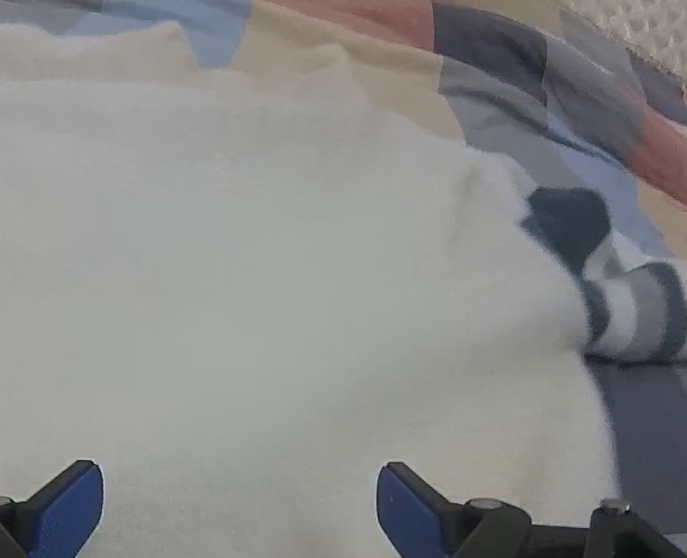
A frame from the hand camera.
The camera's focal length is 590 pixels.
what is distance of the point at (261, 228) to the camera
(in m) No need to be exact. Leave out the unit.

0.29

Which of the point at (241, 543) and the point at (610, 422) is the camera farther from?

point at (610, 422)

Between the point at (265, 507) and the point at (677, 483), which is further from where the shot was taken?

point at (677, 483)

